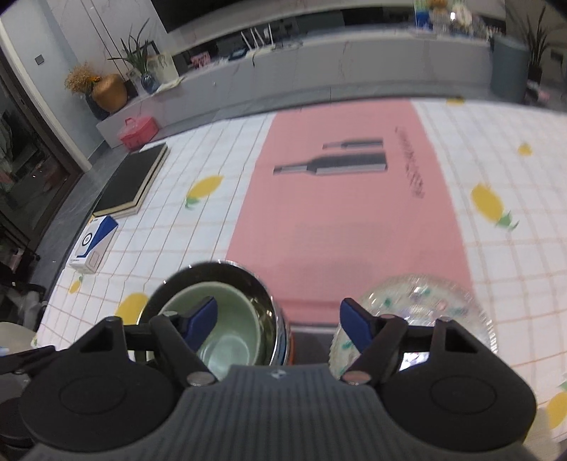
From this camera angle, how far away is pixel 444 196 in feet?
0.94

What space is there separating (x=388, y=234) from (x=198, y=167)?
366 mm

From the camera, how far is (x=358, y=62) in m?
1.23

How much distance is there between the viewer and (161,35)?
136.3cm

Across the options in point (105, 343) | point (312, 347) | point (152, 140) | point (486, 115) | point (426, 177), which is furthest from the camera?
point (152, 140)

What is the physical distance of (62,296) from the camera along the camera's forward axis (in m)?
0.40

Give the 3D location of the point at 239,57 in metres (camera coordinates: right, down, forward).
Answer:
(-0.256, -1.140, 1.379)

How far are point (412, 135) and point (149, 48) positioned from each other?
2.04 metres

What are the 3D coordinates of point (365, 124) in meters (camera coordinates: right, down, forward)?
(0.149, -0.198, 0.417)

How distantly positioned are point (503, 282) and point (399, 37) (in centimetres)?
151.0

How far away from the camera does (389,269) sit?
0.845ft

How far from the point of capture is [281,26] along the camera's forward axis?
128.9cm

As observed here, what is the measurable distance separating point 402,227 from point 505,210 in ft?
0.50

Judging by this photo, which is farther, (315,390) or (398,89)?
(398,89)

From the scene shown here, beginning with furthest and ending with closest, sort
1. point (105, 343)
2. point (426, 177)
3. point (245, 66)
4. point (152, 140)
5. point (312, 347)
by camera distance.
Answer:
1. point (152, 140)
2. point (245, 66)
3. point (426, 177)
4. point (312, 347)
5. point (105, 343)

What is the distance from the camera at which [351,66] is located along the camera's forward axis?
49.76 inches

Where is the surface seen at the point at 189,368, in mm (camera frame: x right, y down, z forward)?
(-23, 34, 60)

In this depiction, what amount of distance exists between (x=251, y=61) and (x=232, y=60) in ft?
0.52

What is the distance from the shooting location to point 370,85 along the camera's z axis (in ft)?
4.29

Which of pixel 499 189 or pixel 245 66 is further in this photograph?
pixel 245 66

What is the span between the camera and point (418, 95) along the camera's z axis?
1136 millimetres

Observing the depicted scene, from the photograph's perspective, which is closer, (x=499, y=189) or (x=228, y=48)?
(x=499, y=189)

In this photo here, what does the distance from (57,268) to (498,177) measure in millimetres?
1954
